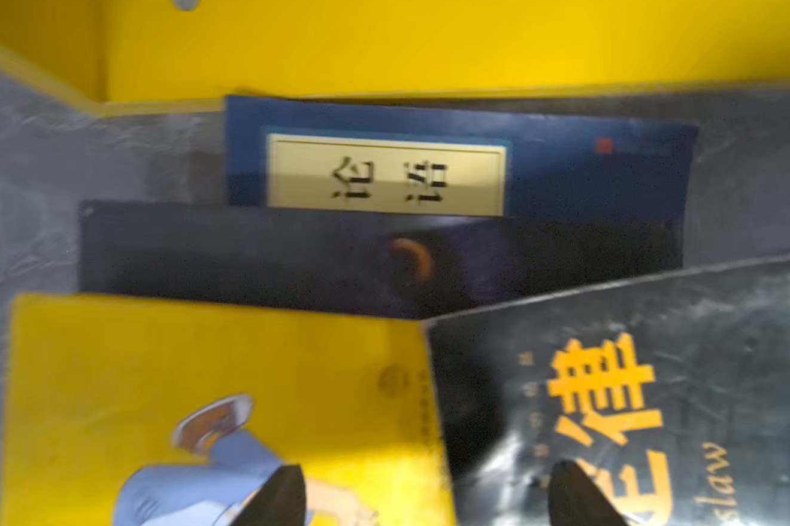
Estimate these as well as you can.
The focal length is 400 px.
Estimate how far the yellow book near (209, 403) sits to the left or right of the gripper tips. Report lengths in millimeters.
left: 62 mm
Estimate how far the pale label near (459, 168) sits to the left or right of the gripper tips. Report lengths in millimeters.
right: 16 mm
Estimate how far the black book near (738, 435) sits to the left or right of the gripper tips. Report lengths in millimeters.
right: 102 mm
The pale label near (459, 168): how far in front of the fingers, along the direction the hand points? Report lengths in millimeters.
91 mm
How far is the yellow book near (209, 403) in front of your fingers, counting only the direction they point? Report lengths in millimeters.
27 mm
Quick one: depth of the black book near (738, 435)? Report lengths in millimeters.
128 mm
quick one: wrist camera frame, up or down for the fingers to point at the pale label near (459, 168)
up
